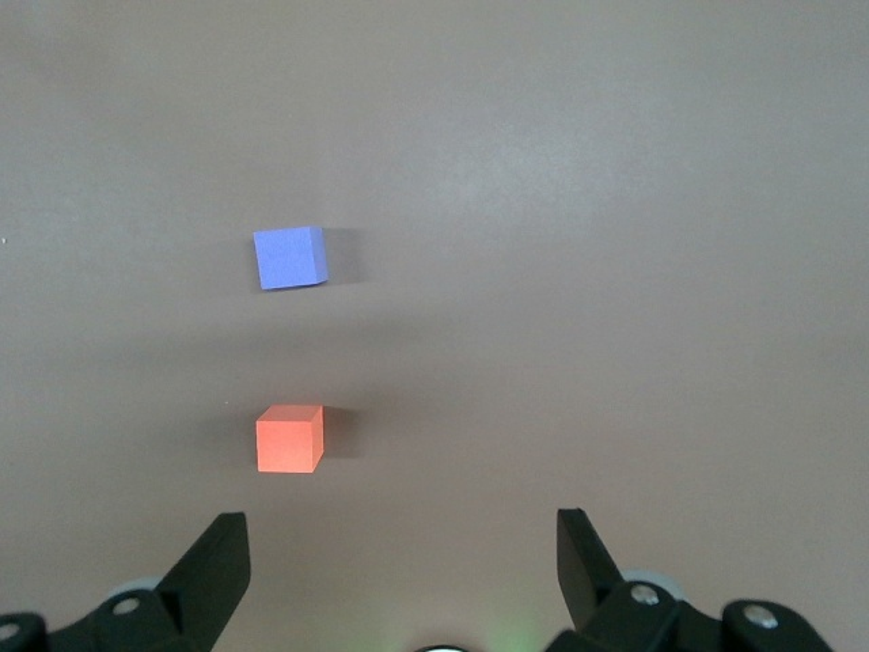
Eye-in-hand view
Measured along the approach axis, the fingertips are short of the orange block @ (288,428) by 16.1in.
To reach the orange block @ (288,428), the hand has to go left.
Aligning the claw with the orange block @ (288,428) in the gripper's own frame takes 5.9in left and 3.9in down.
